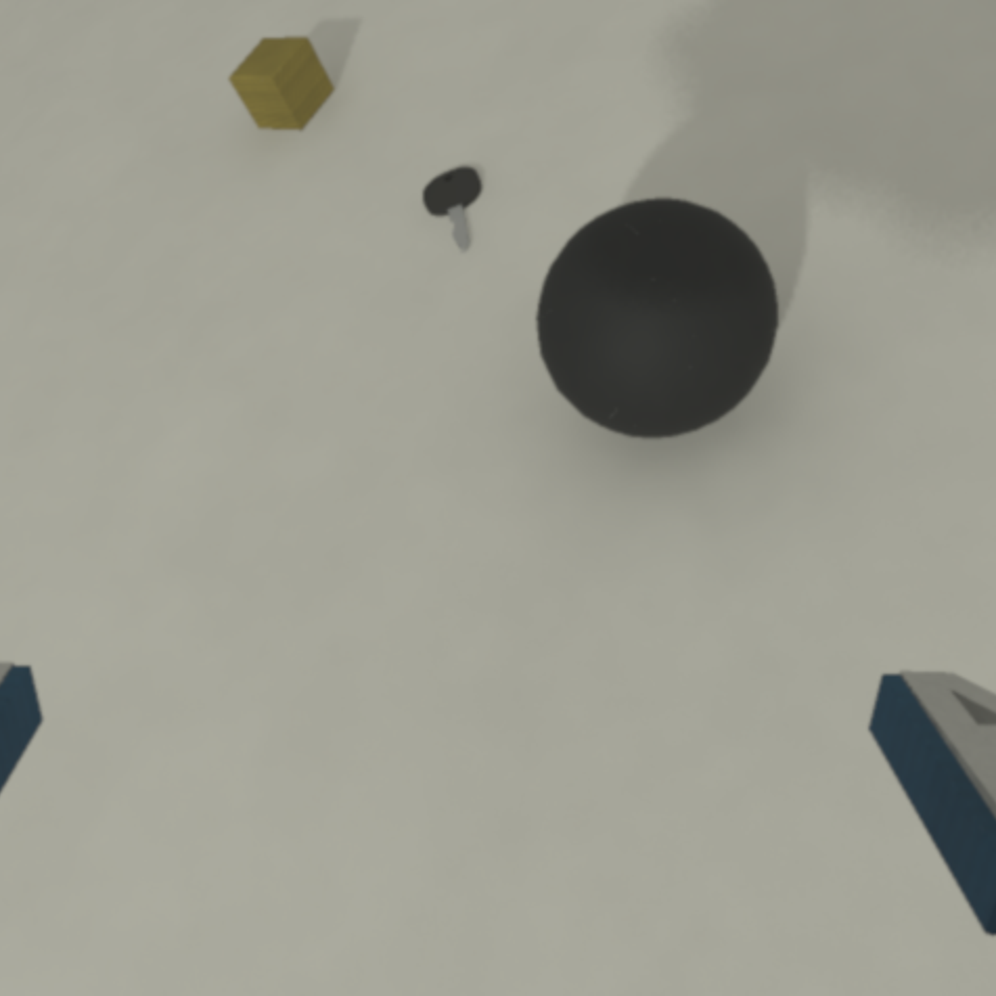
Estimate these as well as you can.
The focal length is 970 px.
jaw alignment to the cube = left by 8.4 cm, then up by 2.9 cm
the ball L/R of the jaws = right
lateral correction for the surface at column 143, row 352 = left by 13.7 cm
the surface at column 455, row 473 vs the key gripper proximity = the surface at column 455, row 473
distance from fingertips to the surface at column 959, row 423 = 21.8 cm
